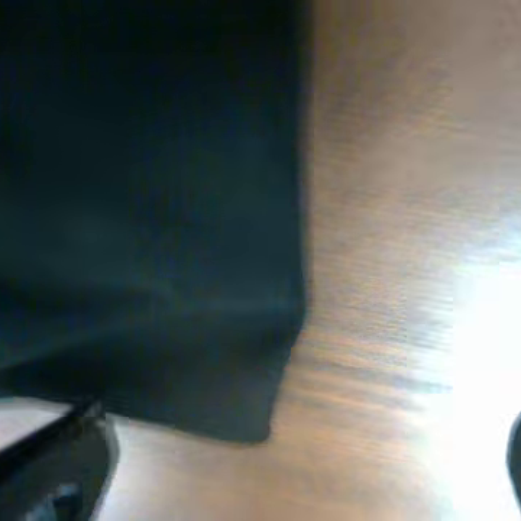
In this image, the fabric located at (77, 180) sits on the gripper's left.
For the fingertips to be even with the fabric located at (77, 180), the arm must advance 7 centimeters.
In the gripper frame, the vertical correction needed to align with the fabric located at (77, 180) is 3 centimeters up.
